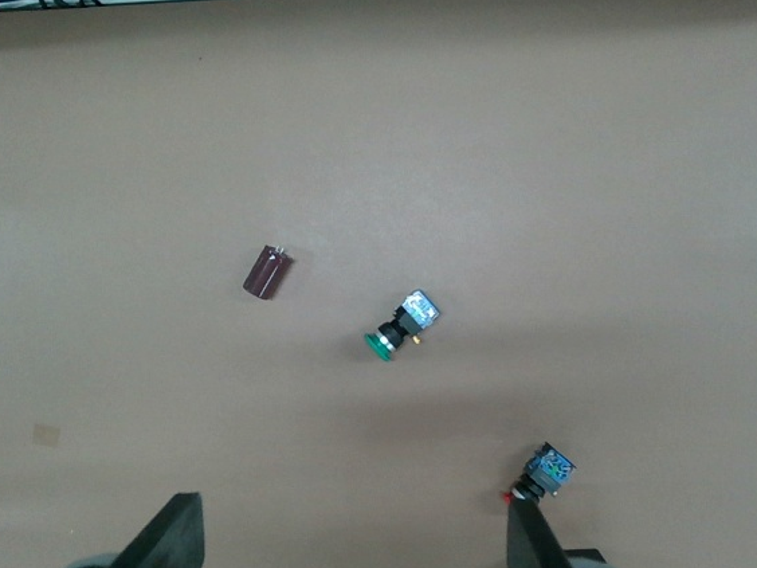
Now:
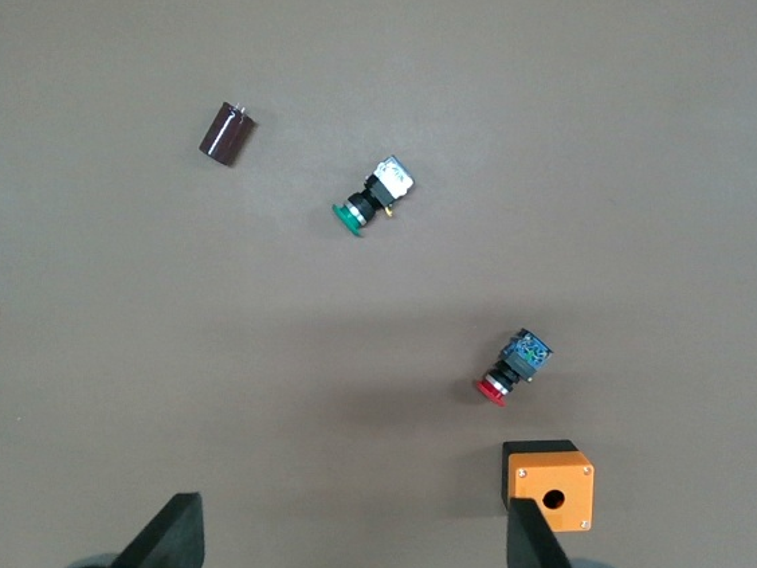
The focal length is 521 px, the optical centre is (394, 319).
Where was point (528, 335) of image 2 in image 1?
[551, 450]
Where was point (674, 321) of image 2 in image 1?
[692, 433]
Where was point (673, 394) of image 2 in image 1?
[696, 503]
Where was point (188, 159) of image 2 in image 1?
[232, 294]
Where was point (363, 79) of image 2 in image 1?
[390, 220]
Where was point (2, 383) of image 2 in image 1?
[57, 498]
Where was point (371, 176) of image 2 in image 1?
[399, 308]
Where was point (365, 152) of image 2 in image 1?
[394, 284]
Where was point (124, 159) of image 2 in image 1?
[174, 294]
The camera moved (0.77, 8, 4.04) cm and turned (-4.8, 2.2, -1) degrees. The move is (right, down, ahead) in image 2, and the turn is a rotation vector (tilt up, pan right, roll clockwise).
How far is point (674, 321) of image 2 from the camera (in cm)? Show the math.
Match in image 1: (692, 433)
Lens distortion: small
With the camera's turn undone = (692, 433) rotated by (4.8, -2.2, 1) degrees = (660, 391)
Shift in y = 391 - 321 = 70 px
Pixels from centre = 391 - 319 = 72 px
Depth = (focal length * move down - pixels from centre * move ahead) / shift = (521 * 8 - 72 * 4.04) / 70 = (4168 - 290.88) / 70 = 3877.12 / 70 = 55.4 cm
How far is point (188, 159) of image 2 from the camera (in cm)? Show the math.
Match in image 1: (232, 294)
Lens distortion: small
With the camera's turn undone = (232, 294) rotated by (4.8, -2.2, 1) degrees = (209, 246)
Shift in y = 246 - 159 = 87 px
Pixels from centre = 246 - 319 = -73 px
Depth = (focal length * move down - pixels from centre * move ahead) / shift = (521 * 8 - (-73) * 4.04) / 87 = (4168 - (-294.92)) / 87 = 4462.92 / 87 = 51.3 cm
